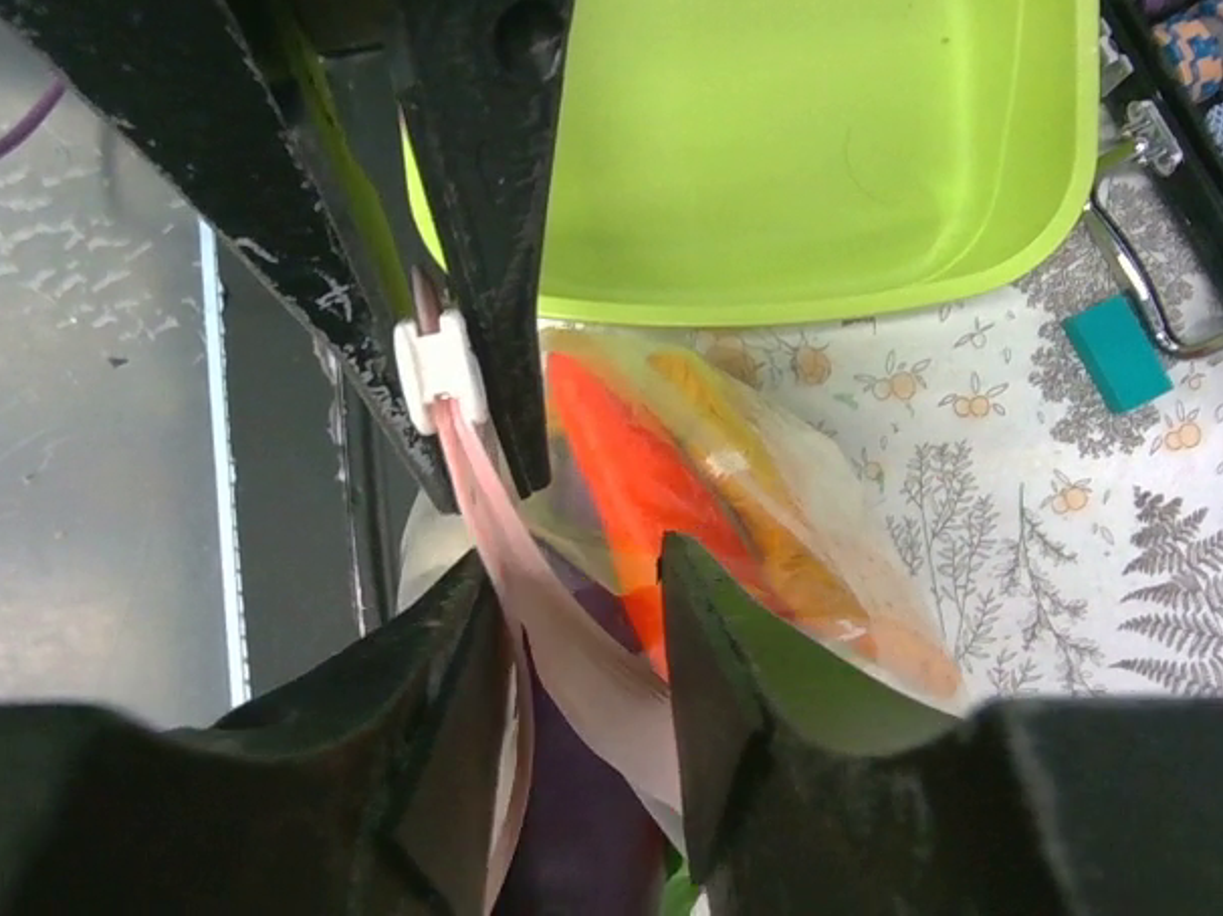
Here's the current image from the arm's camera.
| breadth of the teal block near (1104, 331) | 30 millimeters |
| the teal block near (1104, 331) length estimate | 50 millimeters |
